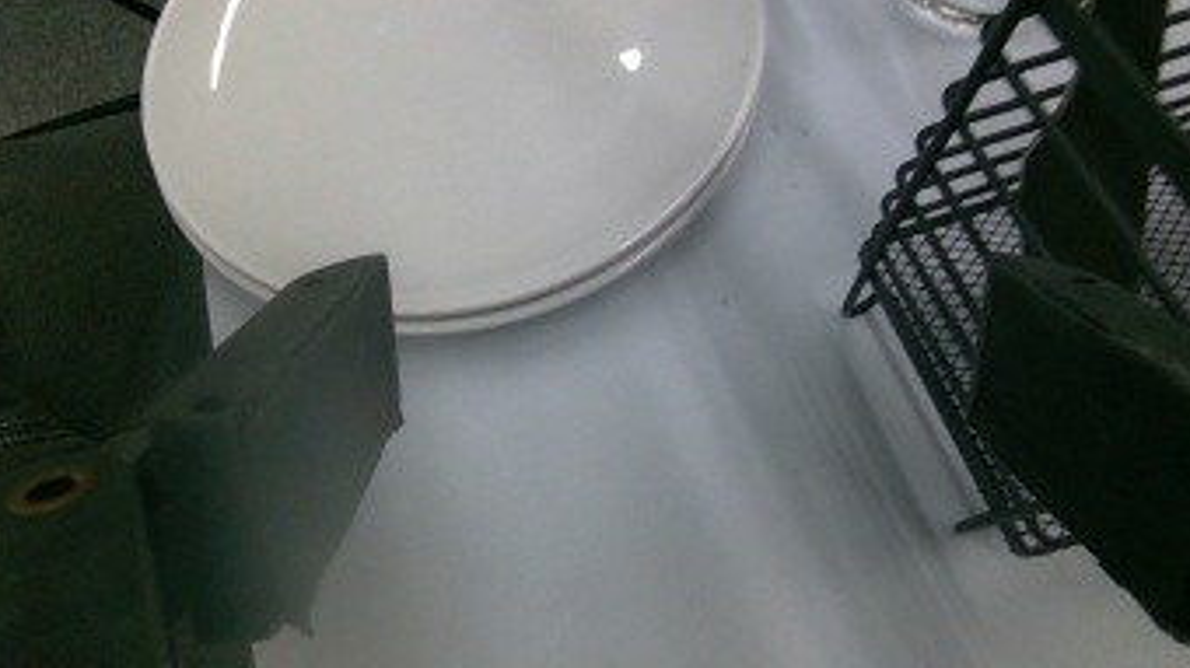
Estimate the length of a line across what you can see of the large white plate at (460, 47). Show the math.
True size ≈ 19.6 cm
Edge pixels: (145, 78), (757, 78)
Size in pixels = 757 - 145 = 612 px
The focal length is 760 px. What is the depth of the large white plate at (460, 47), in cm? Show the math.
Distance = focal length * true size / size in pixels = 760 * 19.6 / 612 = 24.3 cm
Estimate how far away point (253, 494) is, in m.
0.064
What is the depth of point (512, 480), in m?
0.207
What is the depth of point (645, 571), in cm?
19.5
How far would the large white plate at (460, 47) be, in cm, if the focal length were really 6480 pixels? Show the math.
Distance = focal length * true size / size in pixels = 6480 * 19.6 / 612 = 207.5 cm
